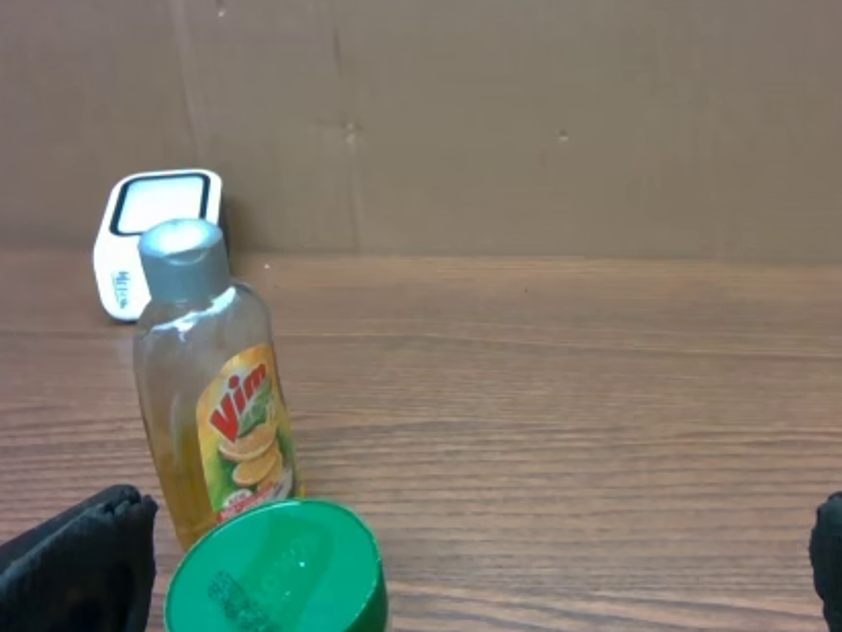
(1) If the screen darkens row by row starting at the bottom, which of the bottle located at (205,352) or the green ribbed lid goes dark first?
Options: the green ribbed lid | the bottle
Solution: the green ribbed lid
(2) To slide the bottle located at (205,352) to the nearest side edge of the photo, which way should it move, right or left?
Options: right | left
Solution: left
(3) If someone wants to set a spoon beside the silver cap located at (182,244) on the same side as the gripper, which side, right or left, in the camera's view should they use?
Options: right | left
Solution: right
